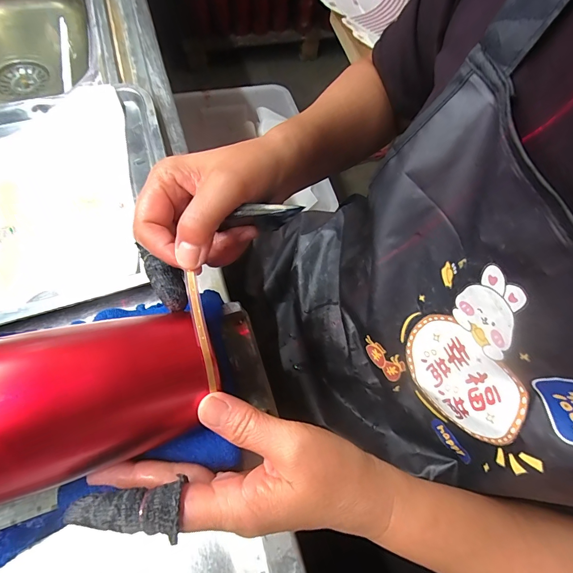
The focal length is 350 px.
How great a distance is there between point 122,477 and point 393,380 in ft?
0.638

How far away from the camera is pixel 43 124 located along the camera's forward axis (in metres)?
0.420

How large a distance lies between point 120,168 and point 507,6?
1.577ft

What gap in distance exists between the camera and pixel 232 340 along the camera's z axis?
284 millimetres

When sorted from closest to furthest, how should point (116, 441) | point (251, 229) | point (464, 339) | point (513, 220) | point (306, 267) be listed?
point (513, 220) → point (116, 441) → point (464, 339) → point (251, 229) → point (306, 267)

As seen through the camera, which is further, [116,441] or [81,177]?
[81,177]

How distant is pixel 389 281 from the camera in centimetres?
24.9

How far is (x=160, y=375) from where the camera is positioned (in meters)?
0.202

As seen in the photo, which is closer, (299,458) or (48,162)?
(299,458)

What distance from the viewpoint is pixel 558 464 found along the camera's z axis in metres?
0.178

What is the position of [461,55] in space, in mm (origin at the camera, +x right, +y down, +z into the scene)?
(101, -133, 200)

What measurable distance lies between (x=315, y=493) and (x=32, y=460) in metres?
0.141

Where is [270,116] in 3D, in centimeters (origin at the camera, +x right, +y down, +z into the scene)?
(-4.9, -51.3, 104.4)

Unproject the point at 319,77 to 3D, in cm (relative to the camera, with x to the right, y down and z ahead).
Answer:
(14.8, -93.7, 155.7)

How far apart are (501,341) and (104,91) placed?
0.491 meters

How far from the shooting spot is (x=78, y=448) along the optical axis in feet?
0.584

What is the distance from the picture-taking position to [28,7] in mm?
594

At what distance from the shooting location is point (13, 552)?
230mm

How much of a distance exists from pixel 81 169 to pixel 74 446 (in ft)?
1.380

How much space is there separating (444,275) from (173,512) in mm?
201

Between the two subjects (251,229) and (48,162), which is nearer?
(251,229)

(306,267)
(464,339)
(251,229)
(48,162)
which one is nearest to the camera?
(464,339)

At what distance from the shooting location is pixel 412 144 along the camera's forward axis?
0.705ft
